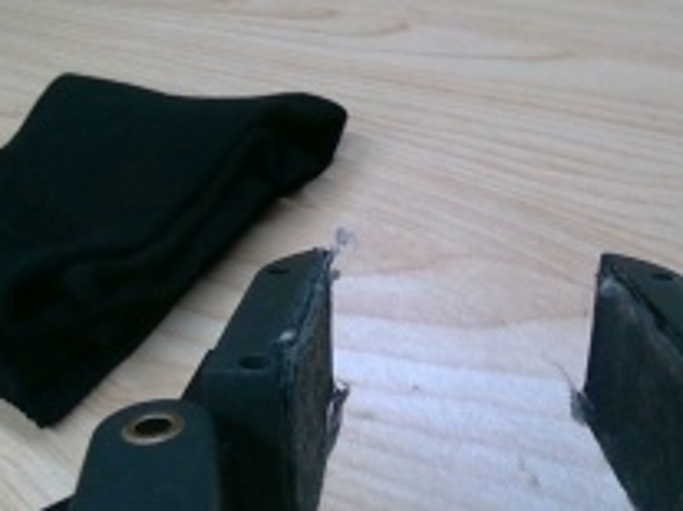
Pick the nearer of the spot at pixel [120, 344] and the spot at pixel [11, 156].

spot at pixel [120, 344]

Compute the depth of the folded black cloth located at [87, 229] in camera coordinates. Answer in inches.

7.5

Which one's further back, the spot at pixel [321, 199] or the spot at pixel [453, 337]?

spot at pixel [321, 199]

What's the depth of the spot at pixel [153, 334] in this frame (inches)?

7.9

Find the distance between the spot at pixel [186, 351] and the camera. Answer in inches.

7.7

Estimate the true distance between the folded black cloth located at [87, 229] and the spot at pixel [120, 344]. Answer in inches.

1.2

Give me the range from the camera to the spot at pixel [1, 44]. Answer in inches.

12.9

